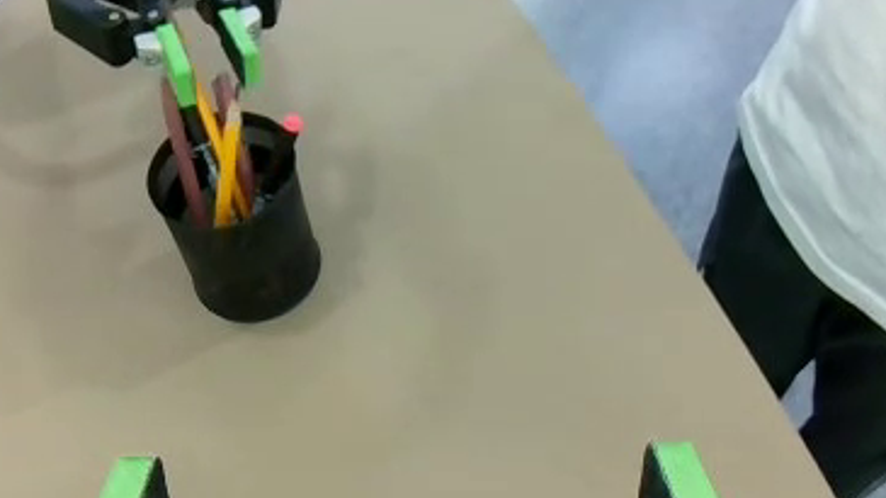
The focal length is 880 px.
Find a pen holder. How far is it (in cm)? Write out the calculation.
Pixel: (253, 270)
Edge pixels: (178, 243), (303, 202)
Size in pixels = sqrt((303 - 178)**2 + (243 - 202)**2) = 132 px
Actual size ~ 7.2 cm
Depth = focal length * actual size / size in pixels = 880 * 7.2 / 132 = 48.0 cm
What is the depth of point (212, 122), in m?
0.474
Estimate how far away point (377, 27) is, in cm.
67.3
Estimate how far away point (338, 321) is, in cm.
52.3
